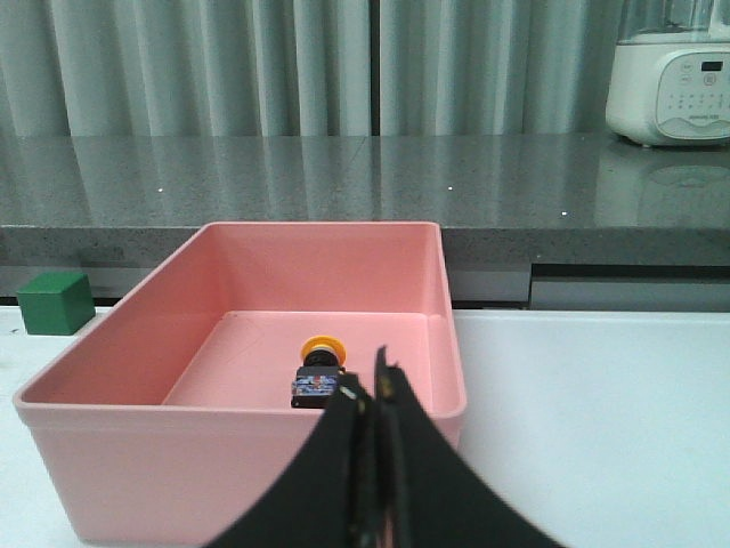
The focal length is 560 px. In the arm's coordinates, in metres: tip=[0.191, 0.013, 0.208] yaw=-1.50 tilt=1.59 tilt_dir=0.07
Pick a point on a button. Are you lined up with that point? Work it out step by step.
Button: at (316, 369)
Where the gripper would land, going straight down: below the image
Error right in the image ≈ -0.050 m
Error up in the image ≈ 0.290 m
Image right, in the arm's axes = (cos(yaw), sin(yaw)) = (cos(-1.50), sin(-1.50)) = (0.071, -0.997)
Image up, in the arm's axes = (-sin(yaw), cos(yaw)) = (0.997, 0.071)
Move = error right × image right + error up × image up = -0.050 × (0.071, -0.997) + 0.290 × (0.997, 0.071) = (0.286, 0.070) m
Target = tip + move = (0.191, 0.013) + (0.286, 0.070) = (0.477, 0.083) m
Length of the move = √(0.286² + 0.070²) = 0.294 m
Lined up (within 0.02 m)? 0.294 ≥ 0.02, so no
